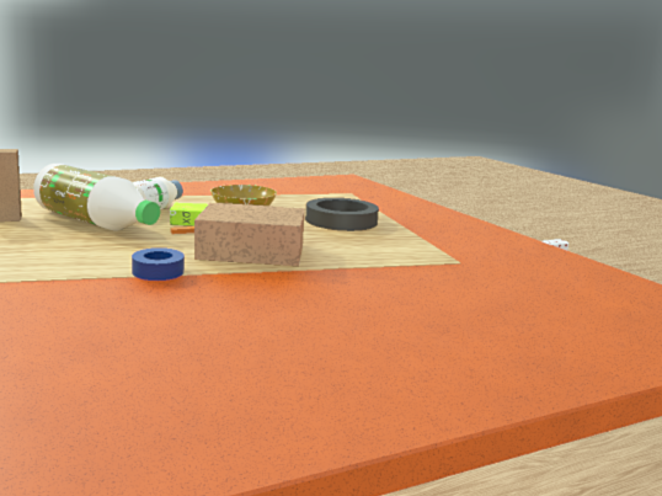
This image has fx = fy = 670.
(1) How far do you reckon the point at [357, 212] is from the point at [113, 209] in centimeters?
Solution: 33.2
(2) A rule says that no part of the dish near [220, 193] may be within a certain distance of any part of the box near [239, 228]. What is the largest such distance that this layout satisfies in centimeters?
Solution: 11.6
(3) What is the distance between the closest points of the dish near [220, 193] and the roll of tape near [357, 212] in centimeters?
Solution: 5.0
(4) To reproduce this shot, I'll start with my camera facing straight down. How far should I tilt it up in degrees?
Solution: 73
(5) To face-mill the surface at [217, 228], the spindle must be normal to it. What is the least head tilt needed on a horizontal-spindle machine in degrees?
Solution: 1
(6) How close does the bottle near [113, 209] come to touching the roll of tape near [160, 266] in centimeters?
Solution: 8.9
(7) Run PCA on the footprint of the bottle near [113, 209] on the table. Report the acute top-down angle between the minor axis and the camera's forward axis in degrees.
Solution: 34
